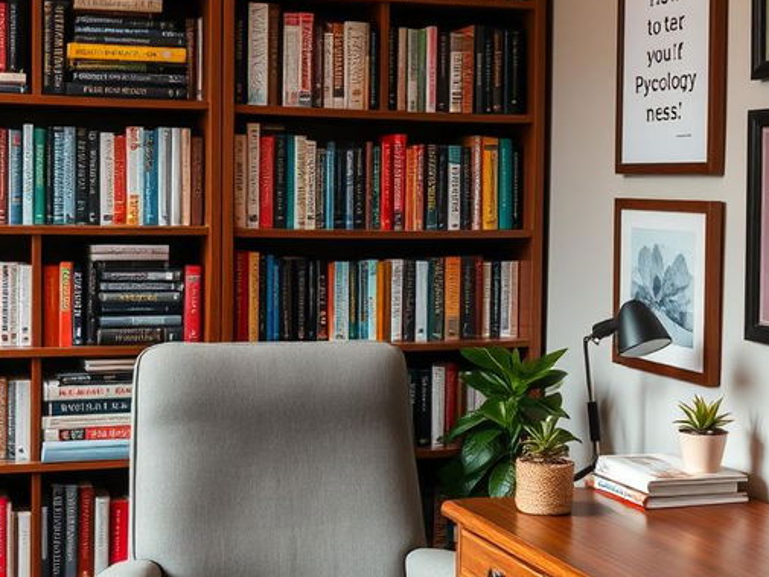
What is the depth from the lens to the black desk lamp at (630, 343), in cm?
258.4
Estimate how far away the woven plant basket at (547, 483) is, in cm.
237.3
